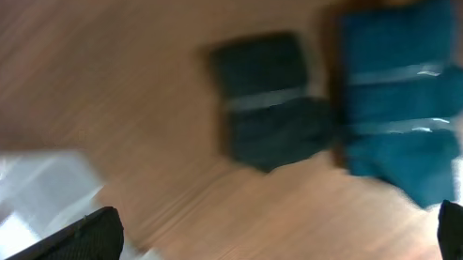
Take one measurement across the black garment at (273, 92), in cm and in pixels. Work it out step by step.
Actual size ≈ 15.5 cm
Edge pixels: (262, 36), (287, 163)
Size in pixels = sqrt((287 - 262)^2 + (163 - 36)^2) = 129 px
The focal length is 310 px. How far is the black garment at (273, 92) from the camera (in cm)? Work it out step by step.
Depth = focal length * actual size / size in pixels = 310 * 15.5 / 129 = 37.2 cm
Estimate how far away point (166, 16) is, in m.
0.392
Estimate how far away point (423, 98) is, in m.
0.328
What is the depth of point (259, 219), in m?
0.395
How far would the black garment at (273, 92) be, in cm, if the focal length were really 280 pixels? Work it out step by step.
Depth = focal length * actual size / size in pixels = 280 * 15.5 / 129 = 33.6 cm
